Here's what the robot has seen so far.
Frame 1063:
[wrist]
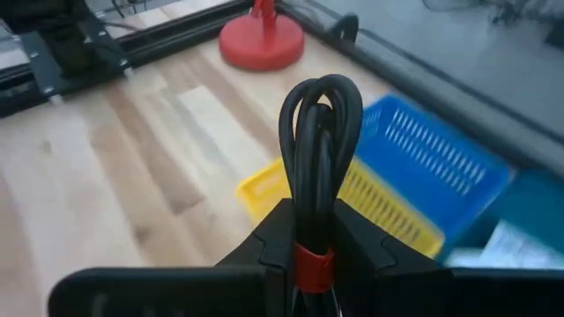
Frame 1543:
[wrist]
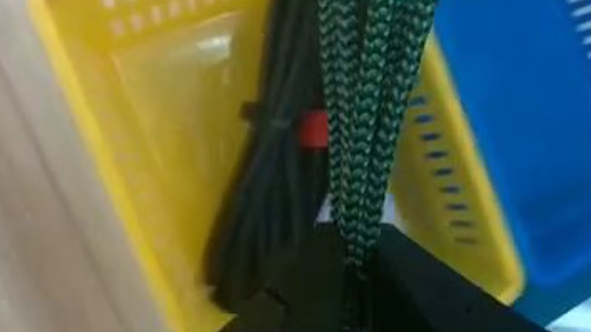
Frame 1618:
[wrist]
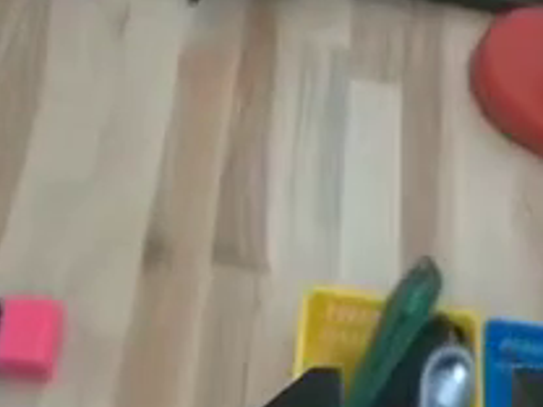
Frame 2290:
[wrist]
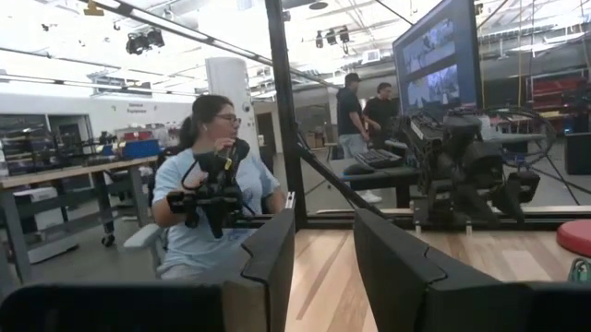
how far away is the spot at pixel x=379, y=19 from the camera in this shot 5.039 m
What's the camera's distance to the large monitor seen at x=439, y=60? 1.149 m
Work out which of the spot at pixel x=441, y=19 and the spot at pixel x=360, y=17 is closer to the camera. the spot at pixel x=441, y=19
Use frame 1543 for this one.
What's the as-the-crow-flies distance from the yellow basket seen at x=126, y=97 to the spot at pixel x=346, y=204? 0.138 m
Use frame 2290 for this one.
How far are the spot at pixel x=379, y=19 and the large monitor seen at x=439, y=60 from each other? 4.498 m
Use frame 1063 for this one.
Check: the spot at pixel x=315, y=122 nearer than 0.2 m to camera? yes
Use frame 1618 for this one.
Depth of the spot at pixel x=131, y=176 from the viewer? 0.595 m
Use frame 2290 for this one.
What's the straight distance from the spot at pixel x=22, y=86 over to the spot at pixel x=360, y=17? 5.319 m
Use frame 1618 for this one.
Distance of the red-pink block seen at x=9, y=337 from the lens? 0.486 m
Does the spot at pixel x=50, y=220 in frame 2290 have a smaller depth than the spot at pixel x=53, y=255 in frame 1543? no
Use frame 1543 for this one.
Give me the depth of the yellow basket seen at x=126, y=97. 0.206 m
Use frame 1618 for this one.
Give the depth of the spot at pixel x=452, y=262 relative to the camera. 0.605 m
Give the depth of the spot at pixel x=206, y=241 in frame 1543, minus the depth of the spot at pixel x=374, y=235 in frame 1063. 0.136 m
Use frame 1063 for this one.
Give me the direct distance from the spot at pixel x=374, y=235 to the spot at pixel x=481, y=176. 0.291 m
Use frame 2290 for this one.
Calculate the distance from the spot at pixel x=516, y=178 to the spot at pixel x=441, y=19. 0.829 m
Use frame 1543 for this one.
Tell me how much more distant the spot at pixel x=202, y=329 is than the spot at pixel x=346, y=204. 0.077 m
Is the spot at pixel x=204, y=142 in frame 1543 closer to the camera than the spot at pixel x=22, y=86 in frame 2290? yes
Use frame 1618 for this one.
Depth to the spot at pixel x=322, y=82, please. 0.673 m
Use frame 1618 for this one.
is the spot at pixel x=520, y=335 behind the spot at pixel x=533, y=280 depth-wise no
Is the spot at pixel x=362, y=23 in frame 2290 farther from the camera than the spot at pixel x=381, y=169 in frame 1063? yes
